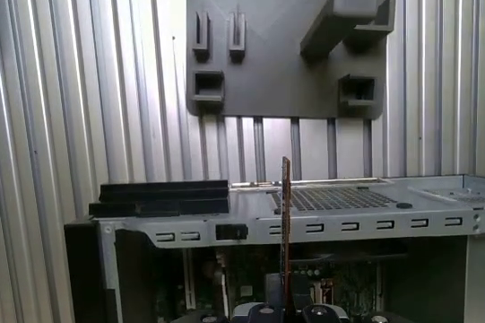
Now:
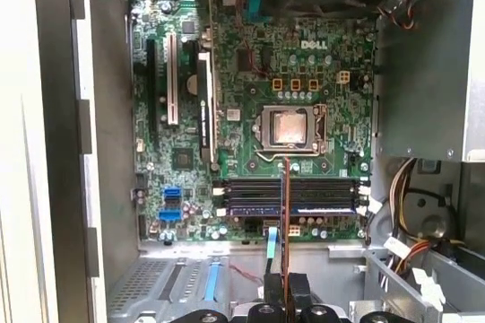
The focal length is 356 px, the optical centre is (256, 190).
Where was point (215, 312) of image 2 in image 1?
on the gripper
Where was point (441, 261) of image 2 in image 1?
out of view
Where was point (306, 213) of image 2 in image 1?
out of view
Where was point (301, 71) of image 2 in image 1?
hidden
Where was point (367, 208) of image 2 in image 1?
out of view
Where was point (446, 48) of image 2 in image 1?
[442, 291]
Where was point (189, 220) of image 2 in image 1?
out of view
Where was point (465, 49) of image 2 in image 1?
[459, 313]
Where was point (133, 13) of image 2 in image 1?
hidden
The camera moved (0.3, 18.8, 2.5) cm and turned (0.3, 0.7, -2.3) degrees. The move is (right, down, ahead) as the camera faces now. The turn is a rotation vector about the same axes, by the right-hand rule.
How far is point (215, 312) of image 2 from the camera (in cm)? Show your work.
In image 1: it moves with the camera, so can't triangulate
Depth by eye ~ 11.6 cm
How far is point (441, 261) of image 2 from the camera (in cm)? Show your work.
In image 1: out of view, so can't triangulate
Depth by eye ~ 32.4 cm
